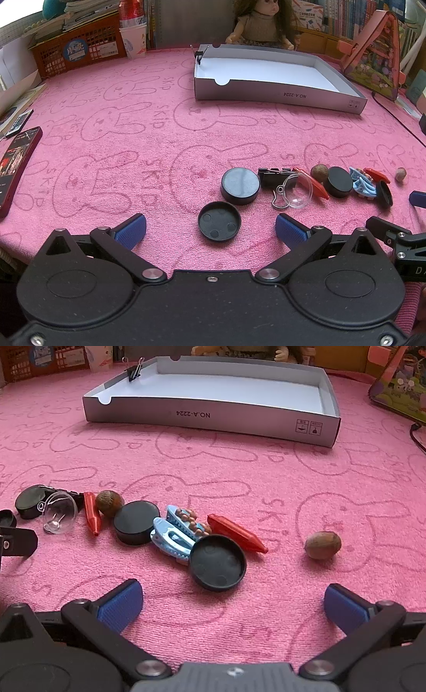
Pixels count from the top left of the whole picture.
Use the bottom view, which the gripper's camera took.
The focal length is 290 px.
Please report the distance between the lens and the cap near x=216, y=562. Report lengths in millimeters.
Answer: The camera is 167mm from the cap near x=216, y=562.
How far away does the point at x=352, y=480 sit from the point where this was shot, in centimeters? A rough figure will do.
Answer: It's about 24cm away.
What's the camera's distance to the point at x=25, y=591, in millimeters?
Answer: 159mm, roughly.
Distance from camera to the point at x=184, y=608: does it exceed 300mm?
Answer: nope
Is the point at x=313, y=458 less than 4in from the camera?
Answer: nope
